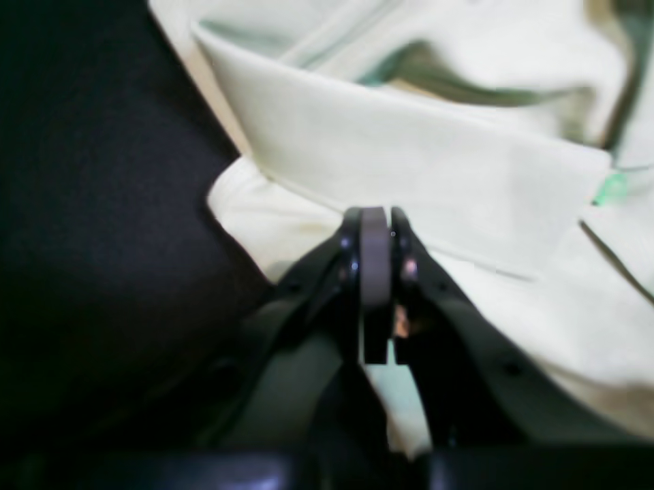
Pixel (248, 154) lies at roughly 6 inches from the camera.
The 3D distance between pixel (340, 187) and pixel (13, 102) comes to 5 inches.
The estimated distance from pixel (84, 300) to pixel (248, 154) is 4 inches.
